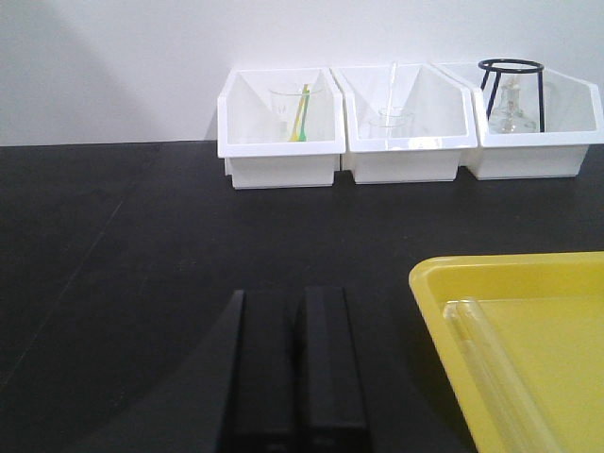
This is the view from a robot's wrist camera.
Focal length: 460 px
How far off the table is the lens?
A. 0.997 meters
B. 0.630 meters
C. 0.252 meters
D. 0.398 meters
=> C
